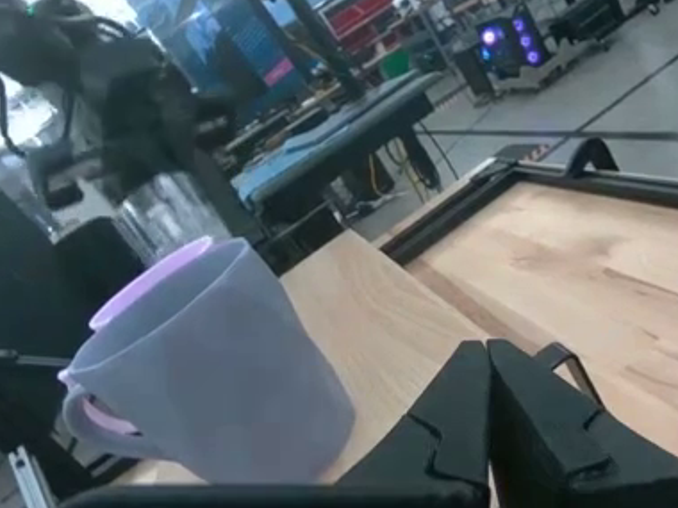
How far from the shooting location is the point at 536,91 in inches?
176.68

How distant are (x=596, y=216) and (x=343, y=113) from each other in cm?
90.0

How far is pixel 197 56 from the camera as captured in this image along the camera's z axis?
1.269 m

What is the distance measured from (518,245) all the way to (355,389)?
1.354ft

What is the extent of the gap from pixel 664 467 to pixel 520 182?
794 mm

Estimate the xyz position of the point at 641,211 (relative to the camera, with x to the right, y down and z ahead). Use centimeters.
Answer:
(30.5, -4.4, 54.9)

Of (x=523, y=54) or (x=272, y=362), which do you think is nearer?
(x=272, y=362)

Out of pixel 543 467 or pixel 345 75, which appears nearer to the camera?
pixel 543 467

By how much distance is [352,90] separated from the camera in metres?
1.565

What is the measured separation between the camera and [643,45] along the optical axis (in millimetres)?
3891

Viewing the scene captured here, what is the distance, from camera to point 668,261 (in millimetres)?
461

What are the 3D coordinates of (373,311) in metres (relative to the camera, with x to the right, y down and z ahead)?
(0.023, 0.036, 0.365)

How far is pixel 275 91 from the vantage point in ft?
3.634

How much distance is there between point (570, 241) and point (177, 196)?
15.24 inches

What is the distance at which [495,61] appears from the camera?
4746 mm

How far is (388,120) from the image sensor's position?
1.189 meters

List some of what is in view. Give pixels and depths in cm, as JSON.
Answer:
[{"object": "blue-grey mug", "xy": [211, 366], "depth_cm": 22.4}]

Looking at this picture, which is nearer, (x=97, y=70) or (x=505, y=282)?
(x=97, y=70)
